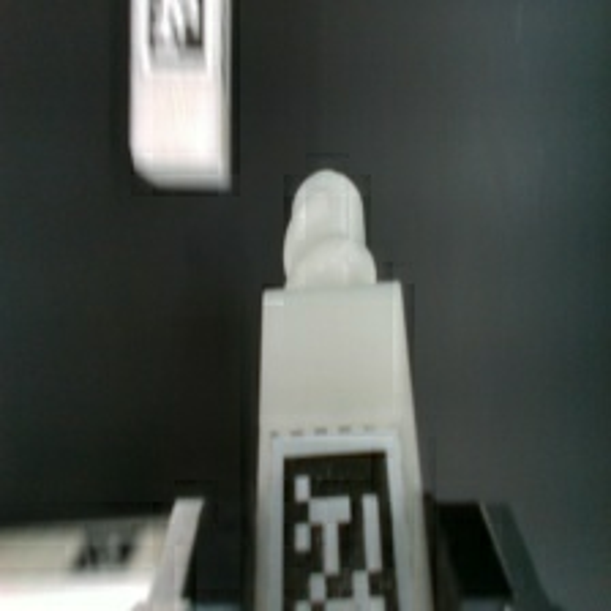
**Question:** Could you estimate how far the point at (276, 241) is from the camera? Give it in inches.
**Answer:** around 7.1 in

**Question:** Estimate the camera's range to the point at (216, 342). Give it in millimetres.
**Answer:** around 181 mm

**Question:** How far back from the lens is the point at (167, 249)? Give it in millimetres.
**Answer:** around 178 mm

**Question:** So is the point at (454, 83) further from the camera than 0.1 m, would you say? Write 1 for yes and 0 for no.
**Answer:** 1

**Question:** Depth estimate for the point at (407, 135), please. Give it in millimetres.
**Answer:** around 185 mm

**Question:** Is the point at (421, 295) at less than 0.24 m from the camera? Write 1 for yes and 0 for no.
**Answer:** 1

